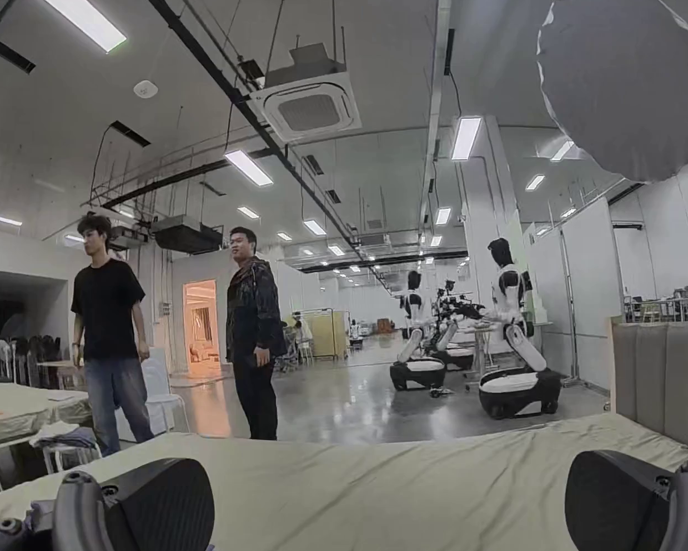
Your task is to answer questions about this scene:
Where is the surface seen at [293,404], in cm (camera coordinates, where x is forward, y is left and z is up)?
(395.0, 70.6, -168.7)

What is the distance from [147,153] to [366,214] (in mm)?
6353

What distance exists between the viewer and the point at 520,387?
2.176 metres

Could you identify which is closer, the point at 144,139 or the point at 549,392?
the point at 549,392

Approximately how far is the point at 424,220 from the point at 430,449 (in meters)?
8.298

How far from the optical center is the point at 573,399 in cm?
228.9

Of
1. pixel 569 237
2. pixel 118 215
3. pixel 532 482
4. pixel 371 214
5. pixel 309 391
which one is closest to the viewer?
pixel 532 482

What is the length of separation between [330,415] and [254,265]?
1.931 metres

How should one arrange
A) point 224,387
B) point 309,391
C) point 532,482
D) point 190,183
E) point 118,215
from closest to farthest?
point 532,482 → point 309,391 → point 224,387 → point 118,215 → point 190,183

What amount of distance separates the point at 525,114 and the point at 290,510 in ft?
26.730

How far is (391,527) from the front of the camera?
0.508 metres

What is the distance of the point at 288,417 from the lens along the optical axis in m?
3.277

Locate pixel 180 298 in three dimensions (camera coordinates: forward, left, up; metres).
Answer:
(7.940, 4.478, -0.530)

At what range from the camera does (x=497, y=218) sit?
19.842 feet

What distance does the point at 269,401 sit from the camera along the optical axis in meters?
2.123

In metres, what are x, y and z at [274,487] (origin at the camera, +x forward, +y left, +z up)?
(0.742, 0.215, -0.583)

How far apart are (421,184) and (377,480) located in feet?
29.348

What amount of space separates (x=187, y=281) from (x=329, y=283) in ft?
12.918

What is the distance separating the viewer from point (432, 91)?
425.0cm

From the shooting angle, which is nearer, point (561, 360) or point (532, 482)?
point (532, 482)

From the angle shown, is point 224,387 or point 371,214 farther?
point 371,214

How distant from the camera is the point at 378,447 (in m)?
0.992

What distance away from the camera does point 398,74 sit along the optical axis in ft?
16.905
